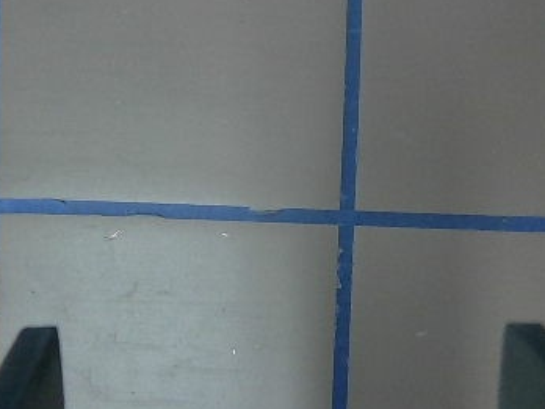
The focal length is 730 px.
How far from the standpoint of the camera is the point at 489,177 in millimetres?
478

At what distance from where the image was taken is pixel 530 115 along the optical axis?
474 millimetres

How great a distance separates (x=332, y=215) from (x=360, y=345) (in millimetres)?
87

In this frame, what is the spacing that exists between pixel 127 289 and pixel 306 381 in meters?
0.13

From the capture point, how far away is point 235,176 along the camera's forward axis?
1.575 ft

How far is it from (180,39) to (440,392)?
285mm

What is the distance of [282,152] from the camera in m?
0.48

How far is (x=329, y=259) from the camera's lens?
0.48 metres

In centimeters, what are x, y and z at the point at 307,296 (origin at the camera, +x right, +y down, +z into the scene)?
(2.3, 6.0, 48.6)

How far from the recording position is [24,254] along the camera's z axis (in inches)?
19.14

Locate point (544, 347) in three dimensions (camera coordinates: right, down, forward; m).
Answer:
(0.048, 0.025, 0.135)

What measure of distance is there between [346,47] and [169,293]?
0.652 ft

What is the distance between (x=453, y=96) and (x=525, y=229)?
0.10 m

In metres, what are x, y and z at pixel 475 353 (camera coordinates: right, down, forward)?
(0.130, 0.096, 0.488)

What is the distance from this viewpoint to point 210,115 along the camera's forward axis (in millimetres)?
477

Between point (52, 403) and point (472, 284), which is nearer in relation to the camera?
point (52, 403)

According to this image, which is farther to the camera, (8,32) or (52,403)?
(8,32)

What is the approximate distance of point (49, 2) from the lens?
47.2cm

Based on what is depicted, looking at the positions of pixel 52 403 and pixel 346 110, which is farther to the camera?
pixel 346 110

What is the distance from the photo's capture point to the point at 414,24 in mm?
471

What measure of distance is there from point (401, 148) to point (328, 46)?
81 mm
